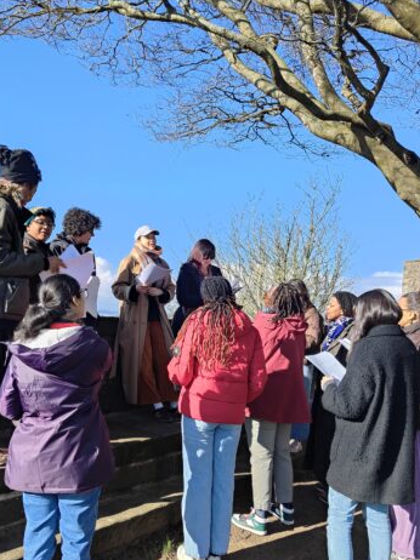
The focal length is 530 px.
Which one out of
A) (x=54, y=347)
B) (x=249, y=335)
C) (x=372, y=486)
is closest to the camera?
(x=54, y=347)

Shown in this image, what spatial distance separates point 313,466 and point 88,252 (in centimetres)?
301

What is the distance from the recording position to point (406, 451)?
310 cm

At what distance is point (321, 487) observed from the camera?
16.6ft

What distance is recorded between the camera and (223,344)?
350cm

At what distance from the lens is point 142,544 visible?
3811mm

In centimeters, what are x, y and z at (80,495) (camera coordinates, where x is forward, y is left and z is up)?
(261, 65, -108)

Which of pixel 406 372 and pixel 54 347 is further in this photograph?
pixel 406 372

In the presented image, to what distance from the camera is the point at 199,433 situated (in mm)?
3515

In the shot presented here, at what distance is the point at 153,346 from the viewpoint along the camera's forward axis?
203 inches

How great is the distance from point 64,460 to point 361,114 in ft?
17.0

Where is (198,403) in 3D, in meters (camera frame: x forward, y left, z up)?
(3.48, 0.08, -0.81)

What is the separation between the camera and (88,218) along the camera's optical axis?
452 cm

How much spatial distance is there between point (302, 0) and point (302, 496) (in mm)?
5946

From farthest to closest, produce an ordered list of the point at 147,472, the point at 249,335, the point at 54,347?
the point at 147,472 > the point at 249,335 > the point at 54,347

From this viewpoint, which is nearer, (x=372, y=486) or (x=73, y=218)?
(x=372, y=486)

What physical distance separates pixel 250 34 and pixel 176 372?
18.7 feet

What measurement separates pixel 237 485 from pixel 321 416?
1022mm

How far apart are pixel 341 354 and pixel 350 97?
10.6 ft

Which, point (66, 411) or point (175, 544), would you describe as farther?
point (175, 544)

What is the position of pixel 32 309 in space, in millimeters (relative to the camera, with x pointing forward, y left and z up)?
(2688, 908, -153)

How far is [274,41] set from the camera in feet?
23.9

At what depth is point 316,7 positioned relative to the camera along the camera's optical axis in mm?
7525
